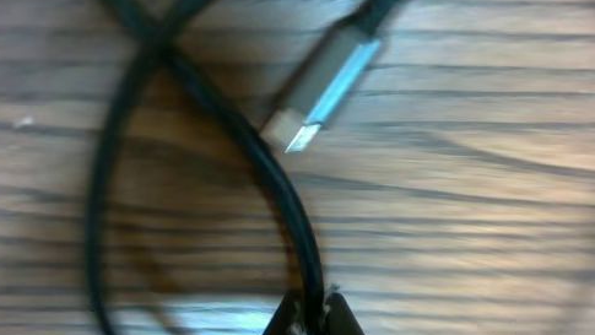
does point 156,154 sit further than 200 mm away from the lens no
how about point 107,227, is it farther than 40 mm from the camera yes
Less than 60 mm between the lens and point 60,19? no
